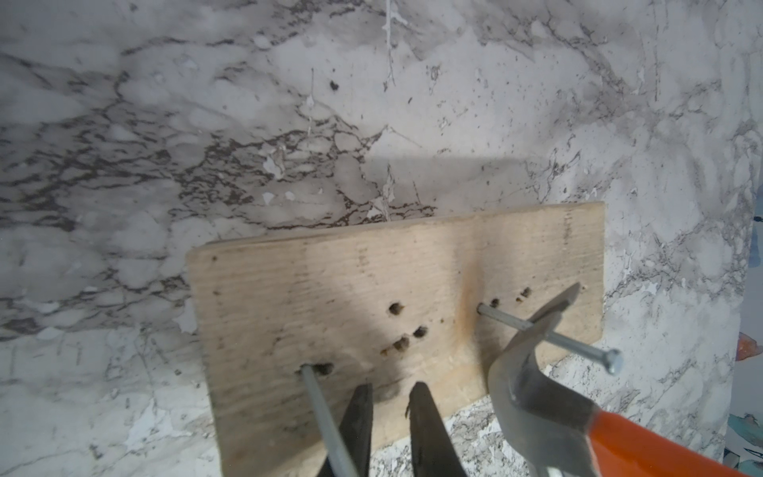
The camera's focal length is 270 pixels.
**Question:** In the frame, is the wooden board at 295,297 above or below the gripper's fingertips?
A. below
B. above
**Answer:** B. above

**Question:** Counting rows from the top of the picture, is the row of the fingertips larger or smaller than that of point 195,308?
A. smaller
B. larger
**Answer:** B. larger

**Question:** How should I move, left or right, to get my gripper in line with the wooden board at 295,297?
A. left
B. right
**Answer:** A. left

